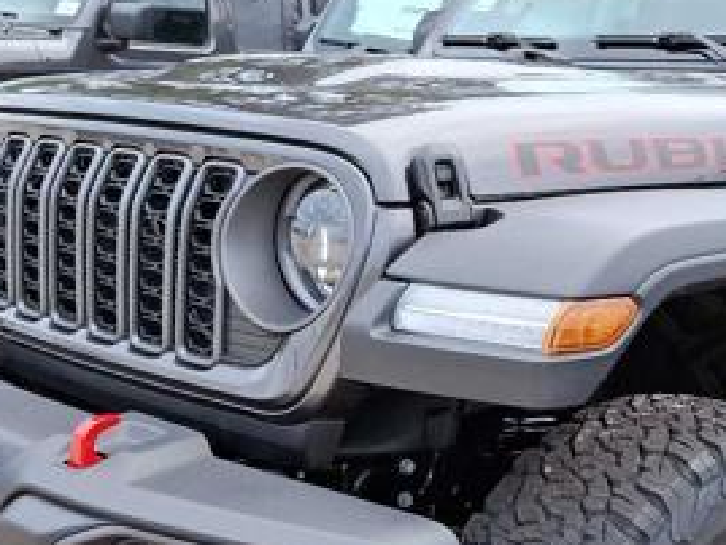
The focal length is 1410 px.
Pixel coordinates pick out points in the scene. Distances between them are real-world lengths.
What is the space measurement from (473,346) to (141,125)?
30.0 inches

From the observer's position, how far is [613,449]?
1969 mm

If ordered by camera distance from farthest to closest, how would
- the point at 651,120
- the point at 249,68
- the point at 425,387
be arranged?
the point at 249,68 → the point at 651,120 → the point at 425,387

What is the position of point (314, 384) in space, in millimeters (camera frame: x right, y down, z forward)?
(-66, 154, 1949)

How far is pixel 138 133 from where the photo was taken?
7.41ft

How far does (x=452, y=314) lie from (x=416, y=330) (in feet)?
0.16

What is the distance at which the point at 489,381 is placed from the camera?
1.75 m

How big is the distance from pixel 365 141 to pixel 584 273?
37 cm

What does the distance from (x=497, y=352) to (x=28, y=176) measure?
1062 millimetres

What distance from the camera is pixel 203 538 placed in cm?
178

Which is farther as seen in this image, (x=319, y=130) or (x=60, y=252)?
(x=60, y=252)

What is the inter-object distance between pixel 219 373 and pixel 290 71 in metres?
0.74

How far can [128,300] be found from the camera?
2208 mm

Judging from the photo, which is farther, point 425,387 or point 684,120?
point 684,120

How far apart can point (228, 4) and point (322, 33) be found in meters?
0.75

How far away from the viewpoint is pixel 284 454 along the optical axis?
2.03 m

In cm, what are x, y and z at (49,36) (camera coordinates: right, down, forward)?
(-161, -121, 776)

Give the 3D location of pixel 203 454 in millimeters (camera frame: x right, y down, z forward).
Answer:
(-217, 251, 1961)

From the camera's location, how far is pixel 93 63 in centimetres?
774

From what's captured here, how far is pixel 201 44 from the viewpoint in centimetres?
822

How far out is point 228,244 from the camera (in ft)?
6.73

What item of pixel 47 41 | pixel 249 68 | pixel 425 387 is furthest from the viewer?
pixel 47 41

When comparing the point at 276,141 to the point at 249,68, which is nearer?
the point at 276,141
